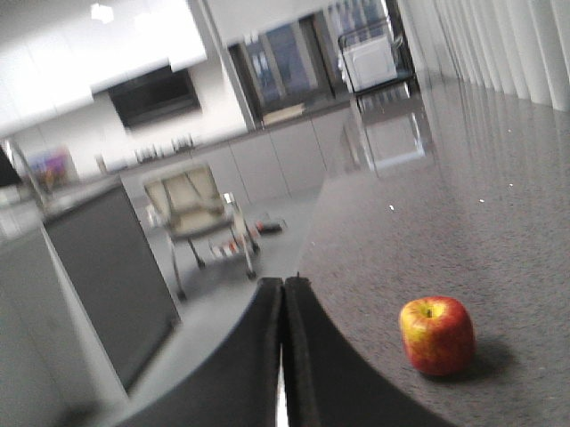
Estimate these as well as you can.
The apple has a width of 6 centimetres.
